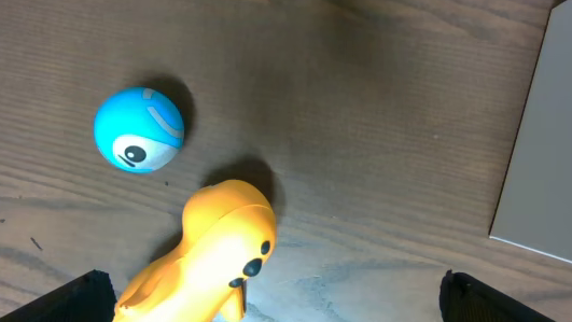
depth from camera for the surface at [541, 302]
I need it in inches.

10.9 in

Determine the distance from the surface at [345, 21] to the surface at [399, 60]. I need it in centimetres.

5.3 cm

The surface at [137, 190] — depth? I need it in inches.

10.7 in

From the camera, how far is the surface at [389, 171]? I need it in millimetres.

277 mm

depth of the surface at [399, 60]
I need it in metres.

0.279 m

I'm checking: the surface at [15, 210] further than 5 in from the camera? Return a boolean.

true

